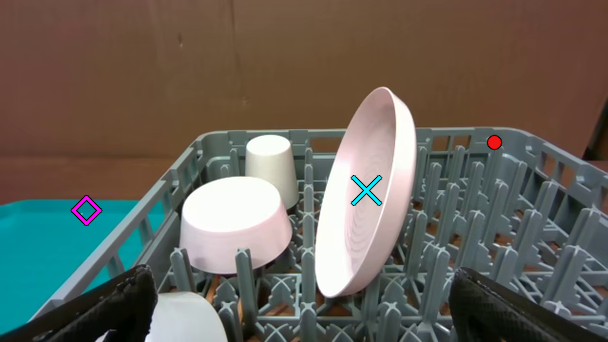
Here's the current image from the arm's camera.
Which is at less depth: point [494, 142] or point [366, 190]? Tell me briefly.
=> Point [366, 190], by the look of it.
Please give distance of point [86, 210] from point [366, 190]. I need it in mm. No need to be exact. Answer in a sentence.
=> It's about 429 millimeters.
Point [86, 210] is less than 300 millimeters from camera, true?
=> Nope
